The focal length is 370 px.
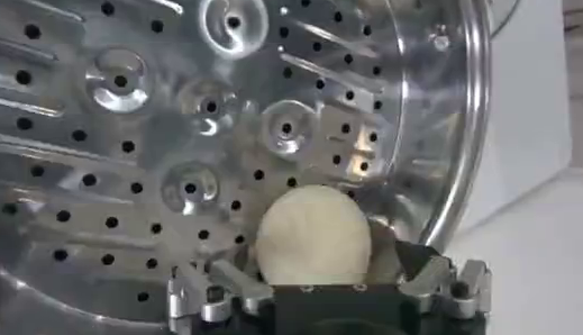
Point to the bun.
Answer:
(315, 238)

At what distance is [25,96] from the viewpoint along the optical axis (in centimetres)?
18.7

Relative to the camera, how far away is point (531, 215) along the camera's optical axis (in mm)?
526

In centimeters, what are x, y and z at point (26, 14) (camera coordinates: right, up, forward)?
(-12.9, 7.4, 18.1)

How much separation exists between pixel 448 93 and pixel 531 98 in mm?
411

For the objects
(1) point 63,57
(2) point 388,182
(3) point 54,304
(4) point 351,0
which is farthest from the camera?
(2) point 388,182

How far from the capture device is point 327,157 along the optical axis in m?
0.257

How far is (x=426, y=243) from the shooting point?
0.217 metres

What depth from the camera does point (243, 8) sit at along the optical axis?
21.7 cm

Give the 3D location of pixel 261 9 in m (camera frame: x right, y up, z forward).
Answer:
(-0.018, 0.095, 0.221)

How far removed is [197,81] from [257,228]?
0.338ft

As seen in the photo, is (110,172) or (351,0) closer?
(110,172)

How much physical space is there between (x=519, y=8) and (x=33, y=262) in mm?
600

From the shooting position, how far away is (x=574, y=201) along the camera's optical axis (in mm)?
520

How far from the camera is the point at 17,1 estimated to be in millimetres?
178

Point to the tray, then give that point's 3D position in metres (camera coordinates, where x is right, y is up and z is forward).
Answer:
[115, 87], at (-0.096, 0.044, 0.201)

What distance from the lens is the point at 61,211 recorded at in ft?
0.673

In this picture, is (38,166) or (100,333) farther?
(100,333)

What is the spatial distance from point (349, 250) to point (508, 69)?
43.3 centimetres
